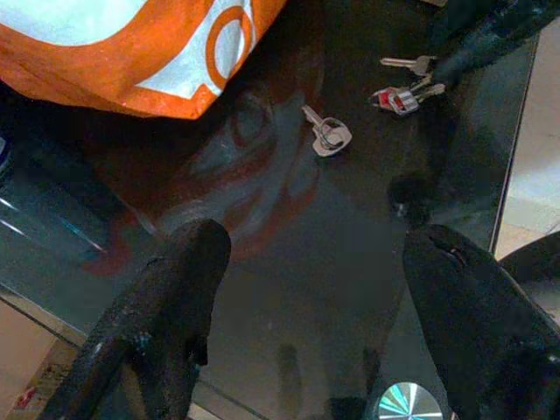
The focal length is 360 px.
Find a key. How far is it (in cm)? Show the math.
Position in the image: (418, 66)
Edge pixels: (383, 65), (430, 65)
Size in pixels = 430 - 383 = 47 px
Physical size ≈ 3.4 cm
Depth = focal length × physical size / size in pixels = 360 × 3.4 / 47 = 26.0 cm
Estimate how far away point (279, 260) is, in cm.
21.6
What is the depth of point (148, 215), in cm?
24.7
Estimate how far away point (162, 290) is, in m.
0.067
